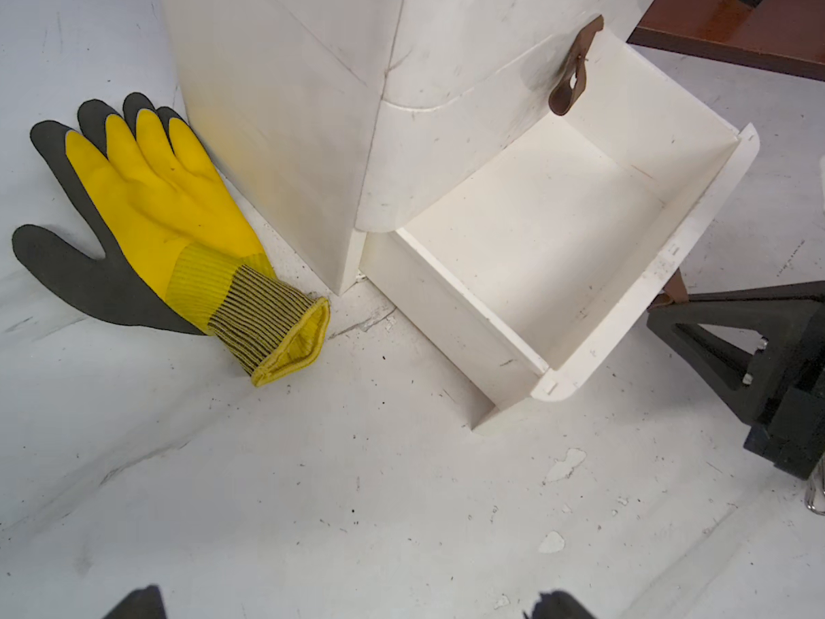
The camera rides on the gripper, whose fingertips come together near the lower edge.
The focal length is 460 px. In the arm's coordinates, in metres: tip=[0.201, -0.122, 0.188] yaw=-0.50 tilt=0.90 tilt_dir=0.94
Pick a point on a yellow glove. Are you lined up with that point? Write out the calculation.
Yellow glove: at (155, 186)
Where the gripper would land if it went straight down: (309, 589)
Gap right in the image ~ -0.111 m
Gap up in the image ~ 0.226 m
Image right, in the arm's axes = (cos(yaw), sin(yaw)) = (cos(-0.50), sin(-0.50)) = (0.878, -0.479)
Image up, in the arm's axes = (-sin(yaw), cos(yaw)) = (0.479, 0.878)
Move = gap right * image right + gap up * image up = -0.111 * (0.878, -0.479) + 0.226 * (0.479, 0.878) = (0.011, 0.252) m
New position = tip + move = (0.201, -0.122) + (0.011, 0.252) = (0.212, 0.130) m
Distance to move = sqrt(0.011**2 + 0.252**2) = 0.252 m
Lined up (within 0.02 m)? 0.252 >= 0.02, so no
